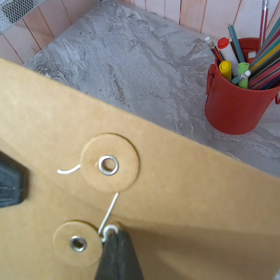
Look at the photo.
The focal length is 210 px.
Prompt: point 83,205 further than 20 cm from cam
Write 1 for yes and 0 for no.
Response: 0

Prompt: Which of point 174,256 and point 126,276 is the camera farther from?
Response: Point 174,256.

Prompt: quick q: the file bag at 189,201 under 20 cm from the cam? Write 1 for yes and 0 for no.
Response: 1

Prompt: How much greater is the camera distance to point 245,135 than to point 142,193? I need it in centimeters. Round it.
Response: Roughly 30 cm.

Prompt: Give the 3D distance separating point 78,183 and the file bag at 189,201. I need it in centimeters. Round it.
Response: Roughly 5 cm.

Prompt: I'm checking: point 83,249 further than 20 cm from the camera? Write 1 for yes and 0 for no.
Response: 0

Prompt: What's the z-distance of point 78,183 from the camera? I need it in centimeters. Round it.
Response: Roughly 9 cm.

